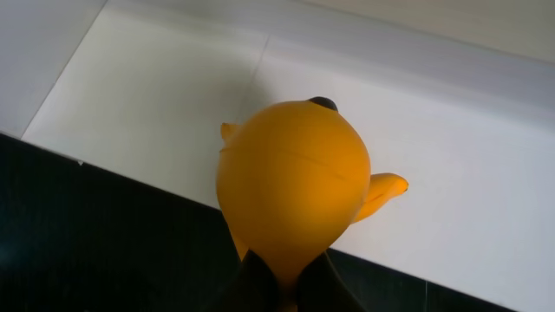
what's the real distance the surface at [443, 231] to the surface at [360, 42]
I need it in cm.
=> Approximately 16.0cm.
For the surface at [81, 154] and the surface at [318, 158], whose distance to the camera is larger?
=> The surface at [81, 154] is the more distant one.
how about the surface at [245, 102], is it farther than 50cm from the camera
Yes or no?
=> no
